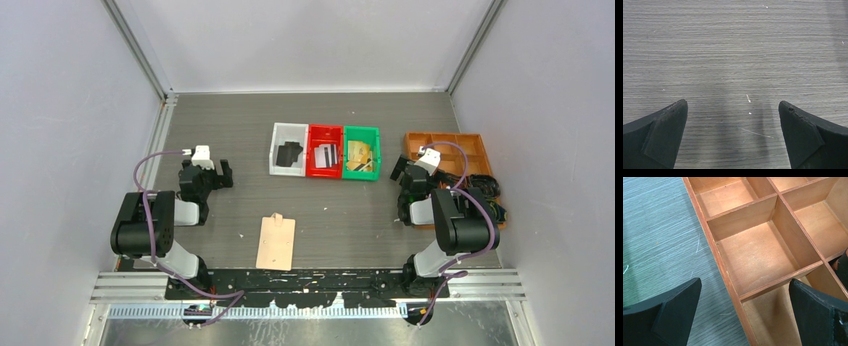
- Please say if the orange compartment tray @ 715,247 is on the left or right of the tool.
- Left.
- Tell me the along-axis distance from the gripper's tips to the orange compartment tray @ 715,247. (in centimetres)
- 1.5 centimetres.
